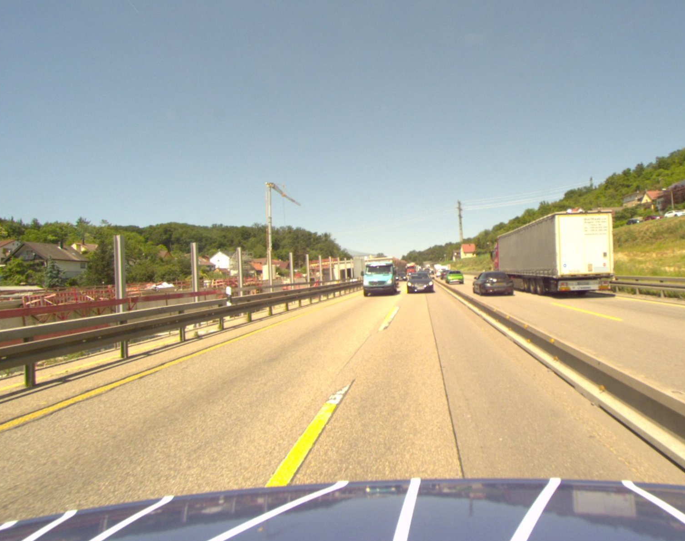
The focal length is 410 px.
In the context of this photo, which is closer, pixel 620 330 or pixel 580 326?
pixel 620 330

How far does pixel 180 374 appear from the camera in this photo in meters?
7.85

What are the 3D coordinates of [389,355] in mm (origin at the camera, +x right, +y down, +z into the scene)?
(1006, 1668, 8047)

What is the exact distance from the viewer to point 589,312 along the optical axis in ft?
41.6

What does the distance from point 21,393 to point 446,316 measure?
10619 millimetres

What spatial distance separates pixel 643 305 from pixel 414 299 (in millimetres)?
11558

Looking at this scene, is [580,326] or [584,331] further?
[580,326]

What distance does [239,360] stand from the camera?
8661mm

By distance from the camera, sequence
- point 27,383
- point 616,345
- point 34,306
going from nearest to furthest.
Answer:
point 616,345 < point 27,383 < point 34,306

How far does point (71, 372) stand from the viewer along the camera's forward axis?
889 cm

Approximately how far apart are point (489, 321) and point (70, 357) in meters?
9.09

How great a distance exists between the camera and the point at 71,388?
7.54m

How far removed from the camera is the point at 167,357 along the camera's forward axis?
9618 mm

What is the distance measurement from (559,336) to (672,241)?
63.2 m

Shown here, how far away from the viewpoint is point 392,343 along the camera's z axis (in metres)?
9.34

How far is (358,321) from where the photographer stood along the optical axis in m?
13.9

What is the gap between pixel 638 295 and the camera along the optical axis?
55.7 ft

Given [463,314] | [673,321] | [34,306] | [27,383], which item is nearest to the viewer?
[27,383]

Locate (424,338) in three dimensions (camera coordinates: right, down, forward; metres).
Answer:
(2.07, 1.63, 9.72)

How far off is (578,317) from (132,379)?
1156cm

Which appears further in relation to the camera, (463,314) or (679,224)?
(679,224)

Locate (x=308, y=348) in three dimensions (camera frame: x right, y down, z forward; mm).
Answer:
(-635, 1729, 9430)

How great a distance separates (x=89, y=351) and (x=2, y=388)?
1432 mm
